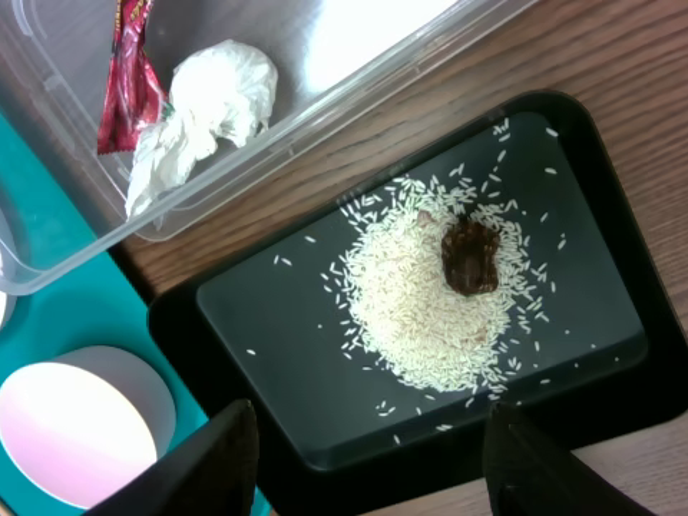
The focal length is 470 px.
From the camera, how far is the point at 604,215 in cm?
24.2

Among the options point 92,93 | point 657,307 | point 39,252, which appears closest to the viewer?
point 657,307

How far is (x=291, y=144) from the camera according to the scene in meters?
0.270

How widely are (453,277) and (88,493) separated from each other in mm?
302

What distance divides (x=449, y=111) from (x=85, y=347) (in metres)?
0.306

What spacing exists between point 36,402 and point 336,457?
211mm

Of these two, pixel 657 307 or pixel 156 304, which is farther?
pixel 156 304

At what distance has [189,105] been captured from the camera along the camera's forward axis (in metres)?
0.242

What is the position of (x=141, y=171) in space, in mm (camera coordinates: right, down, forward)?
(-106, -45, 248)

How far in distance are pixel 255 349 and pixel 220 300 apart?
0.041 meters

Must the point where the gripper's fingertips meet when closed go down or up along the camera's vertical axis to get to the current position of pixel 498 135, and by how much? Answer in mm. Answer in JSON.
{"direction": "up", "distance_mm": 100}

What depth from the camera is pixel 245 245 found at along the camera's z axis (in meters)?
0.305

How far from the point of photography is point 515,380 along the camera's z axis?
0.942 feet

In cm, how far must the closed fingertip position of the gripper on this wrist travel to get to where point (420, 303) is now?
19.3

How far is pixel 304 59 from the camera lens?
10.10 inches

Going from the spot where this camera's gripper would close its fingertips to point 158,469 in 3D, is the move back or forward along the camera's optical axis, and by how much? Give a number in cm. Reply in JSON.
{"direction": "back", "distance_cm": 2.8}

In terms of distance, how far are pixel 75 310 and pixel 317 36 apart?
0.261 metres

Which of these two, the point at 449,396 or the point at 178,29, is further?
the point at 449,396

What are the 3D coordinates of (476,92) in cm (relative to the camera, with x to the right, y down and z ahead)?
(7.1, -8.8, 24.4)

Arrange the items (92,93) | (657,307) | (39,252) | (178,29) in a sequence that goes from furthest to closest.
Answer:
(39,252) → (92,93) → (178,29) → (657,307)

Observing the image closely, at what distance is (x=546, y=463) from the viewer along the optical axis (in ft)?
0.214

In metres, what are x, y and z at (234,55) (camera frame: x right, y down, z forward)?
(-0.054, -0.100, 0.232)

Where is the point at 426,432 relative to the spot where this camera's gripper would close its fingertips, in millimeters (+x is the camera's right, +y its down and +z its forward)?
(52, 84, 220)

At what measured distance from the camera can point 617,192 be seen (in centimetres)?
20.7

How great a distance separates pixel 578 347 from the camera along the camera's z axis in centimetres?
27.2

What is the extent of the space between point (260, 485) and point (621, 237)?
0.271 m
